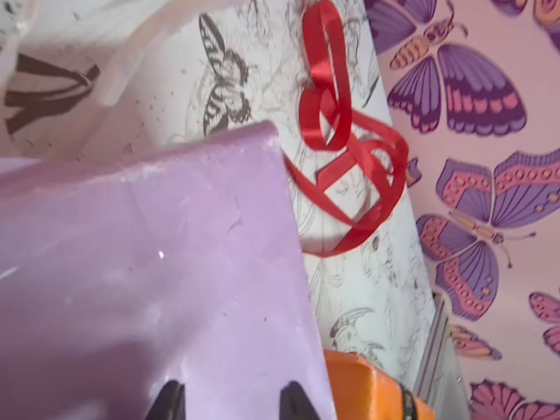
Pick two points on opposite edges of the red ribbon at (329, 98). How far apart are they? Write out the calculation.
True span ~ 22.6 cm
Endpoints: (304, 13), (371, 235)
Span in pixels = sqrt((371 - 304)**2 + (235 - 13)**2) = 232 px
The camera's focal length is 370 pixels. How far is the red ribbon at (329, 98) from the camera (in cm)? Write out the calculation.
Distance = focal length * true span / span in pixels = 370 * 22.6 / 232 = 36.0 cm
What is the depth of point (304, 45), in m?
0.354
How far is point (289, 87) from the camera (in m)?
0.332
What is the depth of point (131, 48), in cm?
20.4
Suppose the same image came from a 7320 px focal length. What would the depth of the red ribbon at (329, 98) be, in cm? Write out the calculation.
Distance = focal length * true span / span in pixels = 7320 * 22.6 / 232 = 713.1 cm
